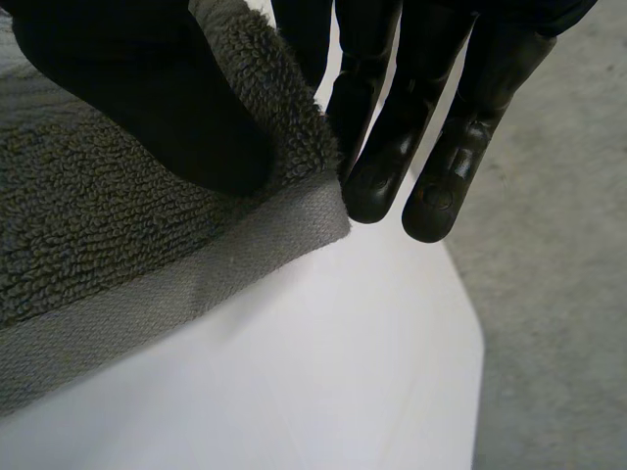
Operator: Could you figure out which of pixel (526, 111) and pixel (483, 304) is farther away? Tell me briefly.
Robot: Pixel (483, 304), I'd say.
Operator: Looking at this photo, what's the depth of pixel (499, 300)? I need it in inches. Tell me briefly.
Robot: 24.5 inches, roughly.
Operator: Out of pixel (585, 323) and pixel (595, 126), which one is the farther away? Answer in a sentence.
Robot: My answer is pixel (585, 323).
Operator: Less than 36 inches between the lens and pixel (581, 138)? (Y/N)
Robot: Y
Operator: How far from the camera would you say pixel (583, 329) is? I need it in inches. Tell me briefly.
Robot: Close to 22.7 inches.
